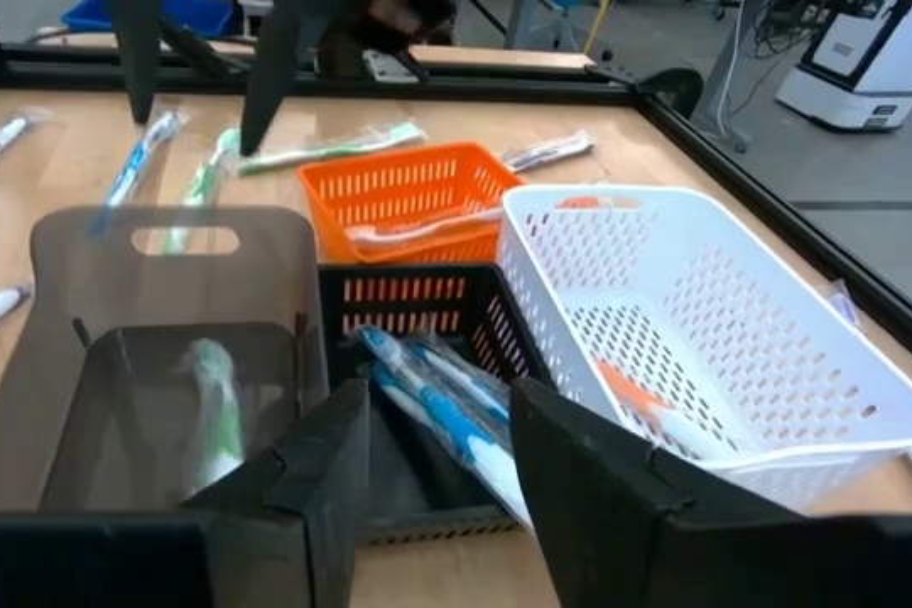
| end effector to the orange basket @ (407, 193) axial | 33.9 cm. |
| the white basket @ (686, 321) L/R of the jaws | Right. |
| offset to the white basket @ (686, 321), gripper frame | 18.9 cm to the right, 8.0 cm down, 23.9 cm forward. |
